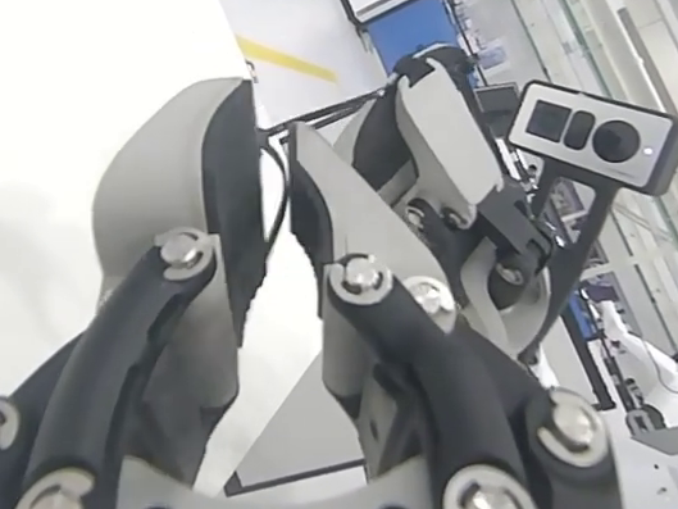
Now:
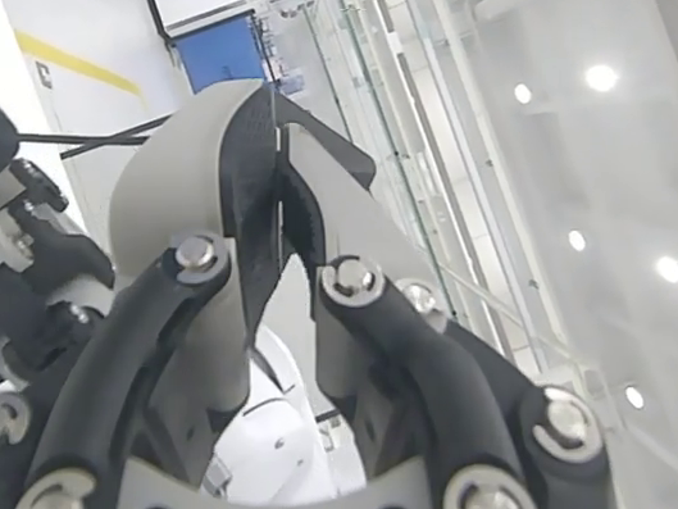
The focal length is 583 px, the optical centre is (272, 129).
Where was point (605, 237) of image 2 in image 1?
out of view
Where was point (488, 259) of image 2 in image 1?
out of view
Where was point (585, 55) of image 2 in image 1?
out of view
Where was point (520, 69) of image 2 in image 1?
out of view
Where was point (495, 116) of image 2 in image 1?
out of view
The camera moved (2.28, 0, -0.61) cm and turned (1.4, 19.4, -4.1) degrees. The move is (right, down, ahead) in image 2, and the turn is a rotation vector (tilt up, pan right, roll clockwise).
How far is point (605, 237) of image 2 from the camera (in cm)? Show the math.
Match in image 1: out of view, so can't triangulate
Depth by eye ~ 395.2 cm
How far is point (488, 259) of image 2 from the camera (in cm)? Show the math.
Match in image 1: out of view, so can't triangulate
Depth by eye ~ 510.3 cm
